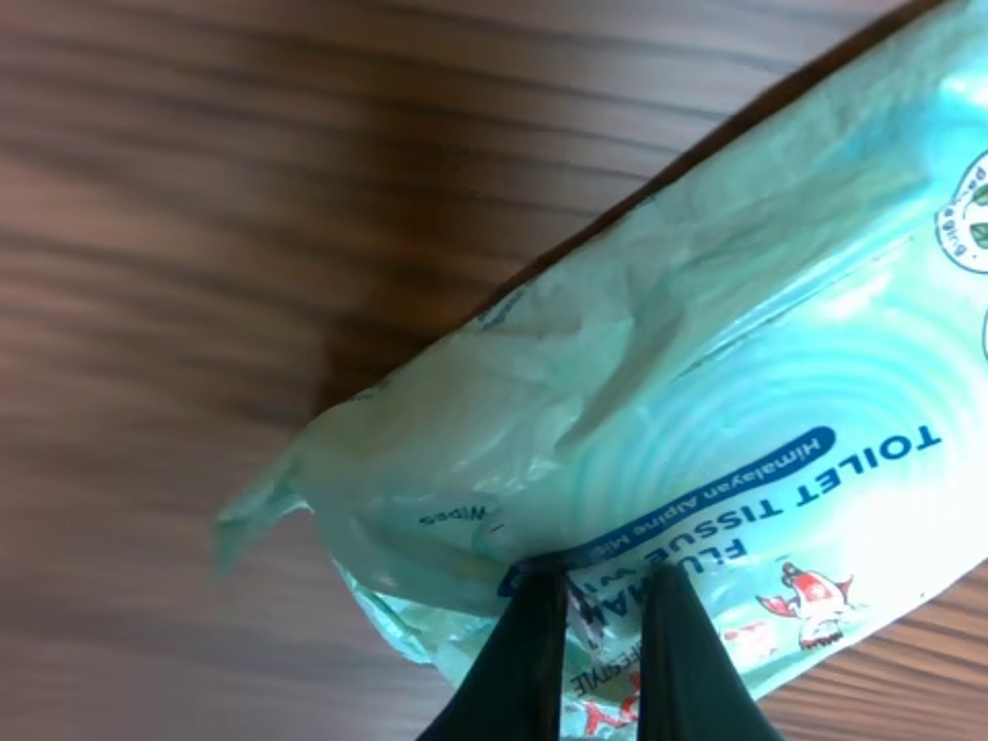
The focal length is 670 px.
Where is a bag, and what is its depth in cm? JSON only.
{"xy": [814, 379], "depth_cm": 9.1}
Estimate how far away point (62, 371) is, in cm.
9.7
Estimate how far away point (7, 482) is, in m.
0.10
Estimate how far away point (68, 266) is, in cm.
9.3
